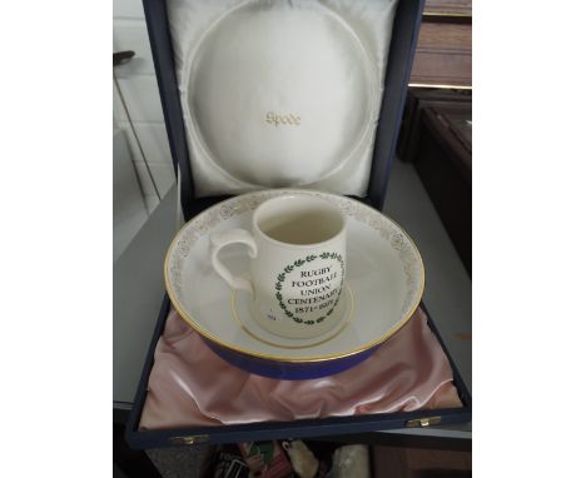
What's the actual width across the mug handle @ (233, 240) in cm? Answer in JSON.
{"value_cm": 4.0}

How far into the scene is the mug handle @ (233, 240), counting from the camera in cm? Answer in JSON.
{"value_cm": 43.7}

Camera-to-white mug @ (292, 264) range in cm? Answer in JSON.
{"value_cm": 42.5}

Estimate how far the mug handle @ (233, 240) lies from the white mug @ (292, 264) in the physical scene. (in cm) Answer in JSON.
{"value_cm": 5.8}

